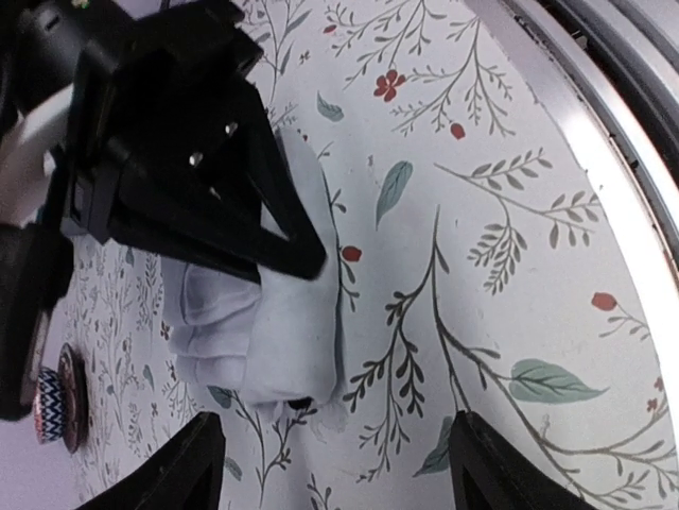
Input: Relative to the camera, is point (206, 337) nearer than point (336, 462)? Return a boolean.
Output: false
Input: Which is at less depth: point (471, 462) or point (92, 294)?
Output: point (471, 462)
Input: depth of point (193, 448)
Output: 73 mm
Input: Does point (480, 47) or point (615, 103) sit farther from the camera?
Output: point (480, 47)
